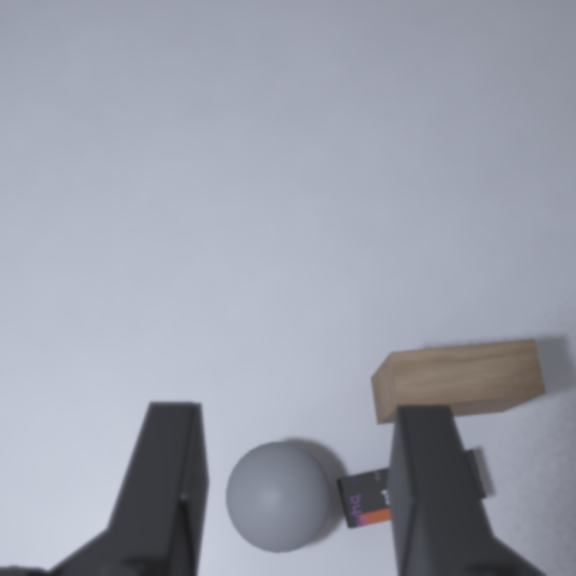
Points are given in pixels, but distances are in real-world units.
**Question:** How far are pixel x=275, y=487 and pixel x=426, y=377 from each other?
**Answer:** Approximately 0.101 m.

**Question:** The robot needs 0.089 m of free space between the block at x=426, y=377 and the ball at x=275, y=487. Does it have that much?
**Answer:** No.

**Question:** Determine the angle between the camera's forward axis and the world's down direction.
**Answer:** Approximately 18°.

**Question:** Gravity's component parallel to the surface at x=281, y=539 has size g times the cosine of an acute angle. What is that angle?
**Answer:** Approximately 40°.

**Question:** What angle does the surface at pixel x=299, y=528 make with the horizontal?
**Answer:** Approximately 42°.

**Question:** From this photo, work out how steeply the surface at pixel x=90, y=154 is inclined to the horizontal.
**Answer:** Approximately 0°.

